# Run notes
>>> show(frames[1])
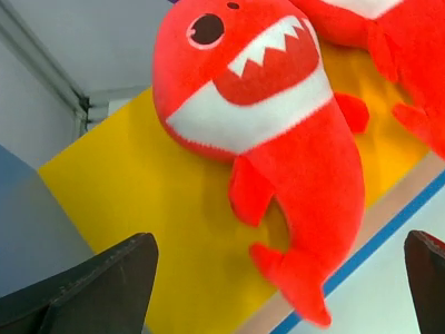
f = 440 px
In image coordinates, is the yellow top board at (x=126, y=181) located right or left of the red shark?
left

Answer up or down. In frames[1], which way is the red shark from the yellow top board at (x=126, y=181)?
up

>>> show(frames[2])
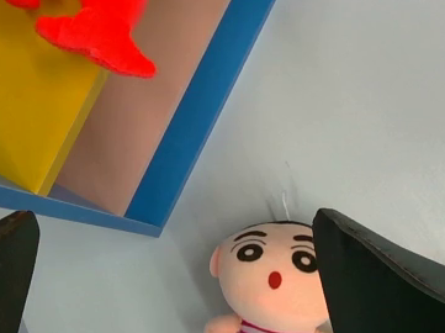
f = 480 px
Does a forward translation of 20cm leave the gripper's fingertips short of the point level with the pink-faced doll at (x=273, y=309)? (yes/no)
no

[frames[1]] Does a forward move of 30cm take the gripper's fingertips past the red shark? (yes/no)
yes

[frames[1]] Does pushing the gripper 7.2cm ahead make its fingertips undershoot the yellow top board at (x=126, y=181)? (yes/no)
yes

